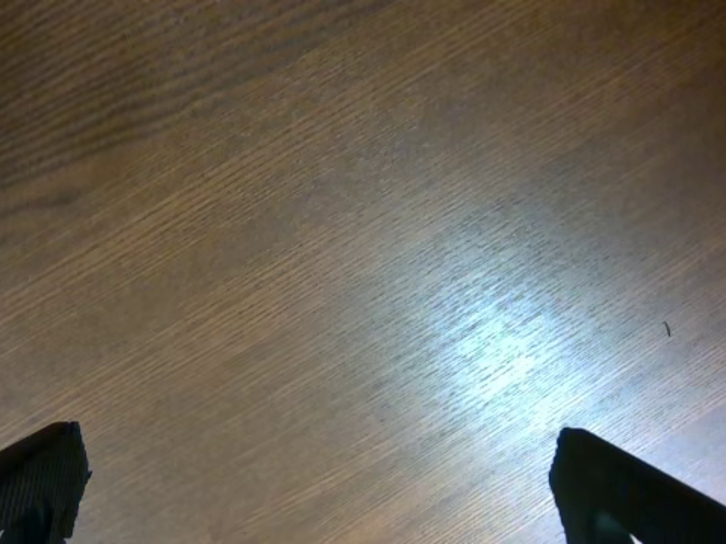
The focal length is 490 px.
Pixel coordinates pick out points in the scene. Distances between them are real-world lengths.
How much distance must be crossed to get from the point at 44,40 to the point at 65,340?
12.6 centimetres

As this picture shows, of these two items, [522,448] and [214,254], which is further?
[522,448]

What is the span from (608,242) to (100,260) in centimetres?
24.5

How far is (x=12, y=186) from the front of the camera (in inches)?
7.41

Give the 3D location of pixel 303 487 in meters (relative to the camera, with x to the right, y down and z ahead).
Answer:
(-0.032, 0.114, 0.257)

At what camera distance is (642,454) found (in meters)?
0.303

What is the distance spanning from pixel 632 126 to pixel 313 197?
0.158m

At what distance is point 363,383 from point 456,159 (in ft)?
0.385

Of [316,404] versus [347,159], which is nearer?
[347,159]

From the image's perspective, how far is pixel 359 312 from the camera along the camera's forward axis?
0.239m

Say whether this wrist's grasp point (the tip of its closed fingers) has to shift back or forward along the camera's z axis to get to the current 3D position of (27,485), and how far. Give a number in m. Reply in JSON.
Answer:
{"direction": "back", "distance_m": 0.022}

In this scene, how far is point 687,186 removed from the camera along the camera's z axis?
0.263 meters

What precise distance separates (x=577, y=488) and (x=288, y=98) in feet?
0.575

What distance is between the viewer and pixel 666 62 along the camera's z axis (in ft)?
0.798

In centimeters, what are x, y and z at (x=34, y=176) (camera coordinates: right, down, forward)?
(-13.6, -4.0, 18.9)

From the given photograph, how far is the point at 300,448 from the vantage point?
0.822 ft

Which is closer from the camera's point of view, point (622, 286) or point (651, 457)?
point (622, 286)

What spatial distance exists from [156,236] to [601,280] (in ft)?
0.727

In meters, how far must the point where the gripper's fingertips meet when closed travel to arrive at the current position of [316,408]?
0.157

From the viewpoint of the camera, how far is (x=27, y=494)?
73 mm

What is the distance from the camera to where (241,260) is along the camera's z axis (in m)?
0.219

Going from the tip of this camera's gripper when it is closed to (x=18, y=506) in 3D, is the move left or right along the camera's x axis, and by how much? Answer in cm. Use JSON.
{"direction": "left", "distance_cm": 4.3}

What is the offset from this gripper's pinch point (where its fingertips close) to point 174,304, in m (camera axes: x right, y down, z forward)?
(-0.076, -0.020, 0.122)

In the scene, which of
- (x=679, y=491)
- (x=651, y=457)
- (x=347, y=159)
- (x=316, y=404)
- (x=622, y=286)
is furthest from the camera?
(x=651, y=457)

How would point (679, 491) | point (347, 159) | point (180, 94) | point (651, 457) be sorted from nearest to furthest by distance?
1. point (679, 491)
2. point (180, 94)
3. point (347, 159)
4. point (651, 457)

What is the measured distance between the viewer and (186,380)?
22.7cm

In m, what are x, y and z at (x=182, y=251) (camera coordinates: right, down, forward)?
(-0.081, -0.009, 0.211)
